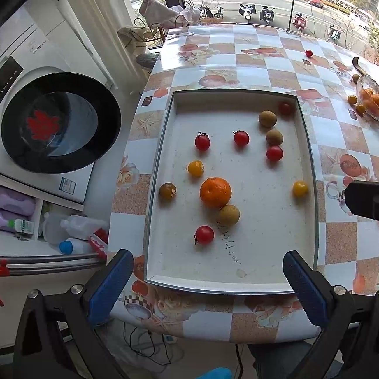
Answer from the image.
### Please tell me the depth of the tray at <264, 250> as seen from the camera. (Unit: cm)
Maybe 20.7 cm.

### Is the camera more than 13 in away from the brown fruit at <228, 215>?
No

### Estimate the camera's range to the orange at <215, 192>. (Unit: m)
The orange at <215, 192> sits about 0.209 m away.

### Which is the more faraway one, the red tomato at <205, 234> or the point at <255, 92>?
My answer is the point at <255, 92>.

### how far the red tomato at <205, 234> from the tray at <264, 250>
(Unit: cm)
Approximately 8.1 cm.

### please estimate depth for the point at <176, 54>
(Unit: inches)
Around 14.3 in.

